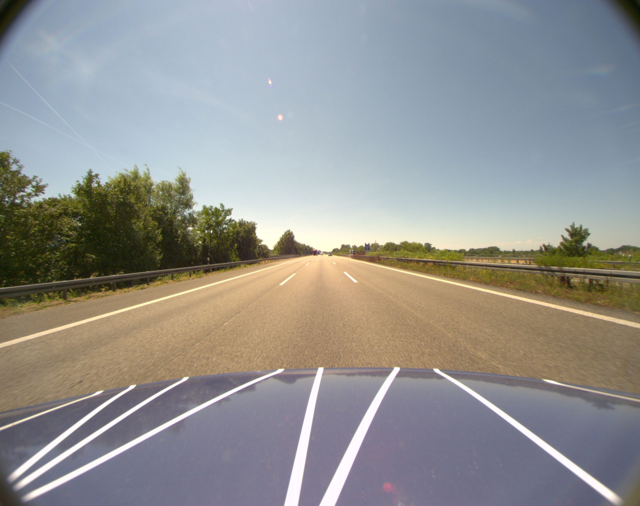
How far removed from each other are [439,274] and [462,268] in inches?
49.5

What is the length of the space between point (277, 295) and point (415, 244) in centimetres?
7642

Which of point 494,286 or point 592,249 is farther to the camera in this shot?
point 592,249

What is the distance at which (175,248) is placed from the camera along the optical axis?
71.4 ft

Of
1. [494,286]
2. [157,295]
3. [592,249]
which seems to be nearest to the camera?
[494,286]

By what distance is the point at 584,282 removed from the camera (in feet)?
22.4

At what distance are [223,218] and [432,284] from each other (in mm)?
27489

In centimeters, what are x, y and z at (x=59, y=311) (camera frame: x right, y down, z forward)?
(-870, 185, 746)

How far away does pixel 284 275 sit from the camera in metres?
17.0

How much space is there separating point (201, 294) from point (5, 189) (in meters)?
10.2

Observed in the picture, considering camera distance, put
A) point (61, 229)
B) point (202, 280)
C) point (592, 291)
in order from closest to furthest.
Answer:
point (592, 291)
point (61, 229)
point (202, 280)

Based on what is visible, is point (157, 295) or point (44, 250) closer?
point (157, 295)

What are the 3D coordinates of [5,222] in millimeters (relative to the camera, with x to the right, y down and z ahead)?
(-13849, -1459, 9863)

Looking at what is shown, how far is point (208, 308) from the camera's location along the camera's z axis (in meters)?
7.16

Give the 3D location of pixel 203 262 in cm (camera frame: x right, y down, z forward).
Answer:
(-1438, 78, 2736)

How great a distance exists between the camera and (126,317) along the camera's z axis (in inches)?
253

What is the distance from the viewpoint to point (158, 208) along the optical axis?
20573 mm

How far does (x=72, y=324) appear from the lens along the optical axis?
596 cm

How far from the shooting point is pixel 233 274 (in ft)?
62.9

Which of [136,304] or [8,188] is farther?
[8,188]

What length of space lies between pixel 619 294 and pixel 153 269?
2252 centimetres

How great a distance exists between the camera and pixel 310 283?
40.6ft

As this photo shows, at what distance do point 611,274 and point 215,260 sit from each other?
2978cm
